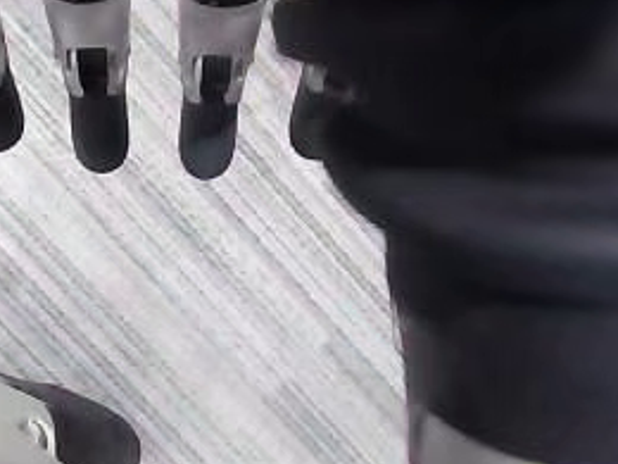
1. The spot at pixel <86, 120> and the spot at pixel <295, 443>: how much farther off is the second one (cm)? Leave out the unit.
42.0
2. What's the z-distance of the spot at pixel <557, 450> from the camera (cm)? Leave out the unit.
7.6
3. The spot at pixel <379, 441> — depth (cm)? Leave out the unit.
63.0
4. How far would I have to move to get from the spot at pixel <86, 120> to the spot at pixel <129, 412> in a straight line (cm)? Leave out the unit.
42.5
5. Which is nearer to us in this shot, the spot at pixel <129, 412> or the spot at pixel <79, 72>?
spot at pixel <79, 72>
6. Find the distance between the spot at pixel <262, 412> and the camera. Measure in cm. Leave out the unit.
60.0
